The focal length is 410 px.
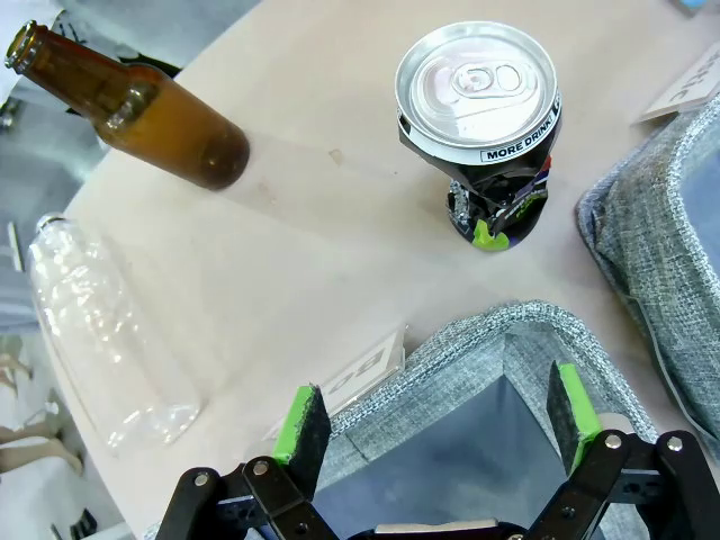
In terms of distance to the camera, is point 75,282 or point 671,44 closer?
point 671,44

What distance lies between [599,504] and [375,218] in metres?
0.22

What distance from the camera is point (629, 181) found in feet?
0.53

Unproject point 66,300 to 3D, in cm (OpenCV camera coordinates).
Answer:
(-29.5, 2.5, 33.7)

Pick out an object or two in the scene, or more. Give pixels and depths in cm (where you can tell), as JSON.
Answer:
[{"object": "can", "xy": [478, 101], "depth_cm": 11.8}, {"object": "clear bottle", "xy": [102, 326]}]

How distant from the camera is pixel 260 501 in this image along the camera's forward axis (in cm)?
8.3

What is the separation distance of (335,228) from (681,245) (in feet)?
0.66

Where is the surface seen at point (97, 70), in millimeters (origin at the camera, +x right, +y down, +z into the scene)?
(-139, -109, 165)

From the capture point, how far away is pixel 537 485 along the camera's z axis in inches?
8.15

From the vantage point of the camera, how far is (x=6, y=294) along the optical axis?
107.3cm

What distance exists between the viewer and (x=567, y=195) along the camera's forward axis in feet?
0.74

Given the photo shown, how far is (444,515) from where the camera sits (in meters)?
0.22

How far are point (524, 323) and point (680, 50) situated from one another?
10.41 inches

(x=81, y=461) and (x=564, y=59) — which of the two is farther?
(x=81, y=461)

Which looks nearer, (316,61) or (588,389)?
(588,389)

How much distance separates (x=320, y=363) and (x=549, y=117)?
0.20 m

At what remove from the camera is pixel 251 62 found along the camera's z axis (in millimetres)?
300

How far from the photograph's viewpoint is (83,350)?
1.065 feet
